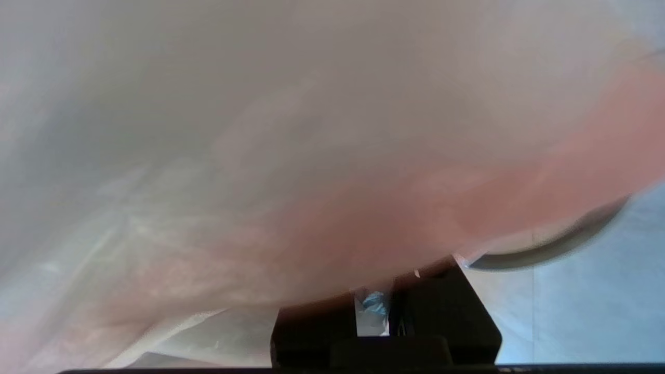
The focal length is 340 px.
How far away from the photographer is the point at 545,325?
542mm

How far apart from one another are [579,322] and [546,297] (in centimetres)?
9.1

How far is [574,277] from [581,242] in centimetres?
6.6

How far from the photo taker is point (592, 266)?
46.1 cm

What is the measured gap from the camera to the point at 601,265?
459 mm

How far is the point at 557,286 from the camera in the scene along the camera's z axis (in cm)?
48.8

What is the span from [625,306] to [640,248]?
0.13 metres

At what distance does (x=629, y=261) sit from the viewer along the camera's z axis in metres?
0.45

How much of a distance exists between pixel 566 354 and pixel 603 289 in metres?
0.16

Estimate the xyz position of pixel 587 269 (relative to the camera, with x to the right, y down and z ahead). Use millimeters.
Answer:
(357, 117, 465)

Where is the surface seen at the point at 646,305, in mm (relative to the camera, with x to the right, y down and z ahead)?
(468, 178, 495)

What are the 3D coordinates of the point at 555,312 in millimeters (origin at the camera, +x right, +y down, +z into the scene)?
(350, 200, 523)

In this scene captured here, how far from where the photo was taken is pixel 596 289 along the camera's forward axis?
486 millimetres

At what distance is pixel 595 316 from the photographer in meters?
0.52

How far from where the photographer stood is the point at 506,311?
1.723ft

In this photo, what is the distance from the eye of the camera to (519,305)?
1.693ft
